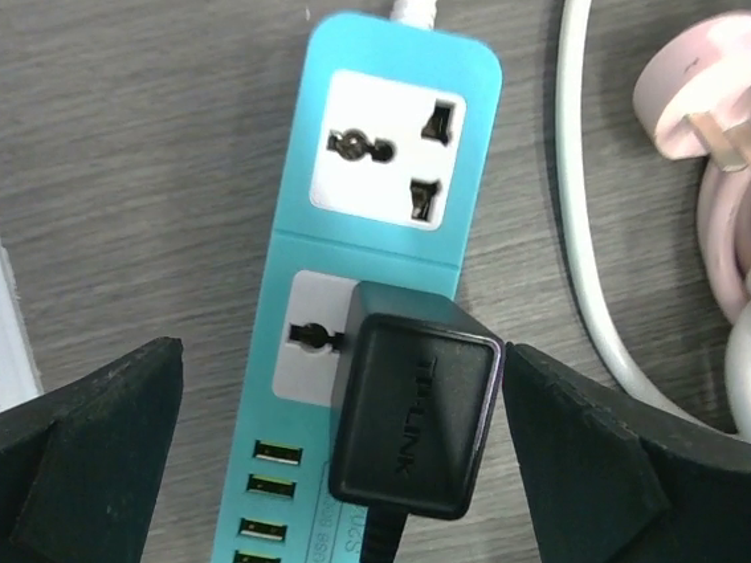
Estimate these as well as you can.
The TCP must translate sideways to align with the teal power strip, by 1.4 cm right.
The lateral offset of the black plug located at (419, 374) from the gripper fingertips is 1.4 cm right.
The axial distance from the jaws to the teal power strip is 4.4 cm.
